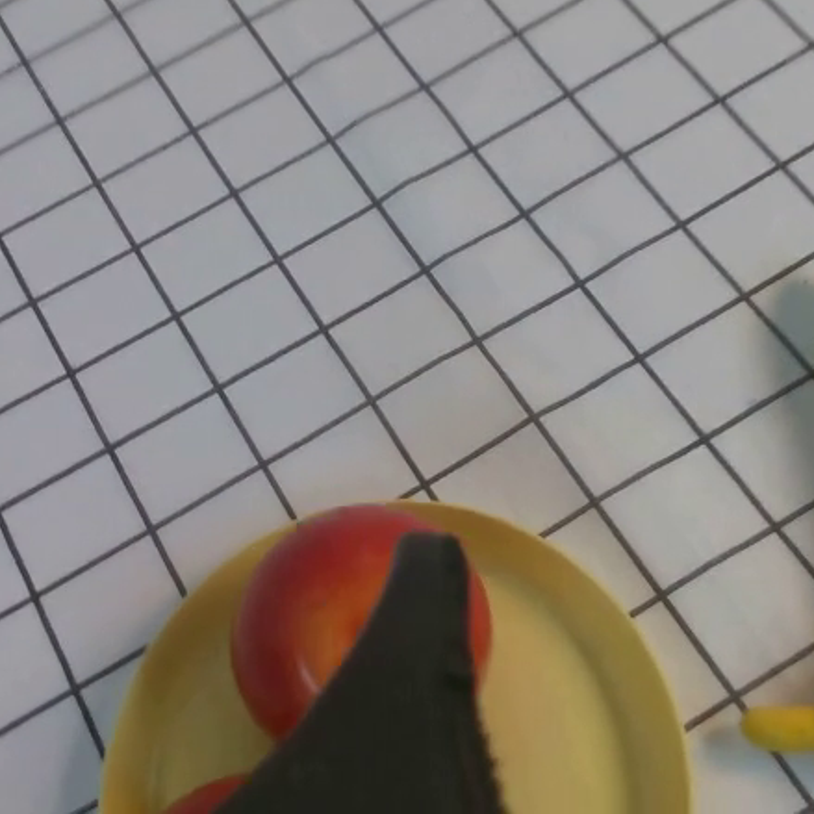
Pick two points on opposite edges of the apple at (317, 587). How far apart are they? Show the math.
Actual size ≈ 7.1 cm
Edge pixels: (241, 695), (376, 505)
Size in the image = sqrt((376 - 241)^2 + (695 - 505)^2) = 233 px
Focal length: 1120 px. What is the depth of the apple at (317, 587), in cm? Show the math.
Distance from the camera = focal length * actual size / size in the image = 1120 * 7.1 / 233 = 34.1 cm
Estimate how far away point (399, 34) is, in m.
0.524
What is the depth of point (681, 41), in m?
0.496
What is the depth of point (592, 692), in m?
0.382
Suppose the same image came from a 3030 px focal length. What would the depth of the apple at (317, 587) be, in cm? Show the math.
Distance from the camera = focal length * actual size / size in the image = 3030 * 7.1 / 233 = 92.3 cm
